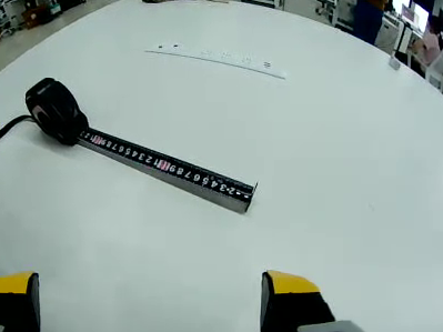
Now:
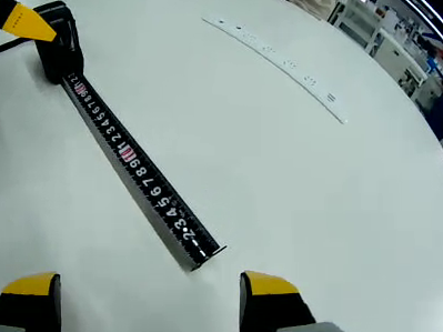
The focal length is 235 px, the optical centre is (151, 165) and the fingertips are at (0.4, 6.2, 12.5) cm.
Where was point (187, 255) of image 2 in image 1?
[237, 201]
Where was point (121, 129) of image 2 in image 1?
[149, 152]
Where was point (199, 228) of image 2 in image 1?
[234, 183]
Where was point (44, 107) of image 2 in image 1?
[76, 166]
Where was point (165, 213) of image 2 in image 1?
[212, 186]
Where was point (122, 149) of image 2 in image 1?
[158, 164]
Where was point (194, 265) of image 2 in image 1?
[245, 206]
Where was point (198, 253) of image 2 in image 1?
[244, 197]
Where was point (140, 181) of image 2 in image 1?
[184, 177]
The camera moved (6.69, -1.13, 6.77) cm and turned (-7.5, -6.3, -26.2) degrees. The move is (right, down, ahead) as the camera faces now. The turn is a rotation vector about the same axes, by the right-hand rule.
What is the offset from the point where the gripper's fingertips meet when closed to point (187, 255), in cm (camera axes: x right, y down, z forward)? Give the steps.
Match in image 1: (237, 201)
Lens distortion: small
Corrected for the turn = (237, 201) rotated by (7.5, 6.3, 26.2) degrees = (246, 213)
Parallax in x = 246 − 187 = 59 px
Pixels from centre = 246 − 151 = 95 px
Depth = (focal length × move right − pixels from centre × move ahead) / parallax = (235 × 6.69 − 95 × 6.77) / 59 = (1572.15 − 643.15) / 59 = 929 / 59 = 15.7 cm
Right of the camera ≈ 2.5 cm
Down from the camera ≈ 6.4 cm
Offset = (right, down, depth) − fingertips = (2.5, 6.4, 15.7) − (0.4, 6.2, 12.5) = (2.1, 0.2, 3.2) cm
Between the fingers? no
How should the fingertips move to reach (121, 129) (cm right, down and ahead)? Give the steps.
Match in image 1: (149, 152)
Lens distortion: small
Corrected for the turn = (149, 152) rotated by (7.5, 6.3, 26.2) degrees = (187, 128)
Parallax in x = 187 − 121 = 66 px
Pixels from centre = 187 − 151 = 36 px
Depth = (focal length × move right − pixels from centre × move ahead) / parallax = (235 × 6.69 − 36 × 6.77) / 66 = (1572.15 − 243.72) / 66 = 1328.43 / 66 = 20.1 cm
Right of the camera = (x − centre x) × depth / focal length = (121 − 151) × 20.1 / 235 = -2.6 cm
Down from the camera = (y − centre y) × depth / focal length = (129 − 165) × 20.1 / 235 = -3.1 cm
Offset = (right, down, depth) − fingertips = (-2.6, -3.1, 20.1) − (0.4, 6.2, 12.5) = (-3.0, -9.3, 7.6) cm
Between the fingers? no
